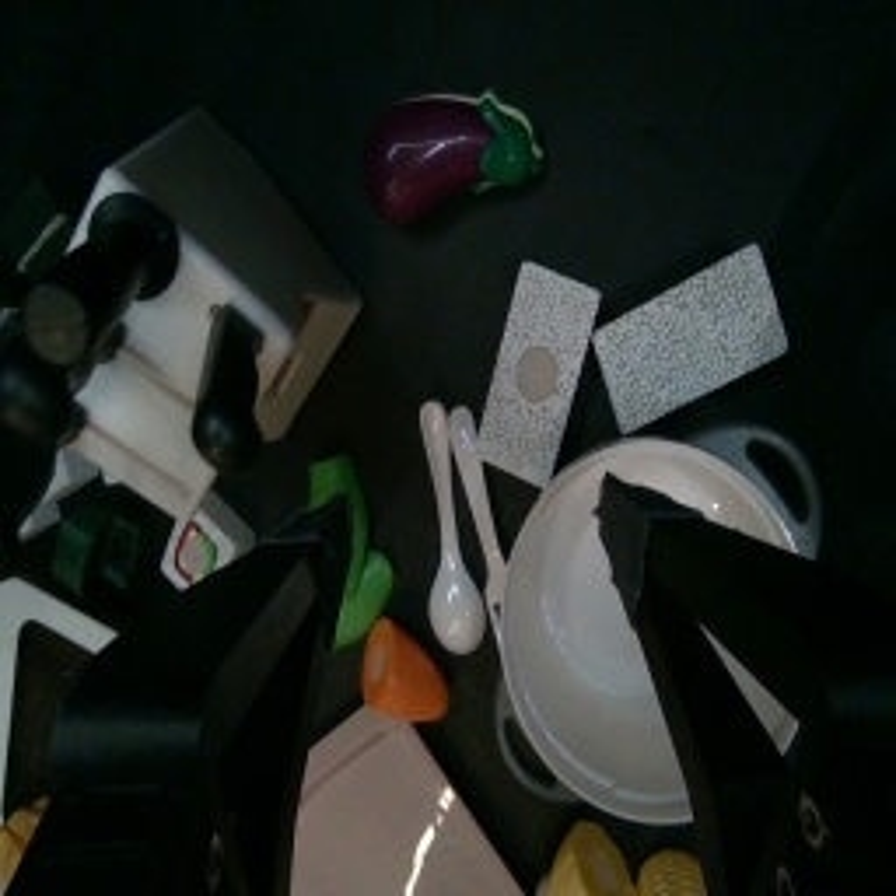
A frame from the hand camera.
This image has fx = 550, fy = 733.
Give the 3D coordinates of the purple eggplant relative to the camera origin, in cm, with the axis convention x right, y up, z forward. (-1.0, 9.7, 23.8)
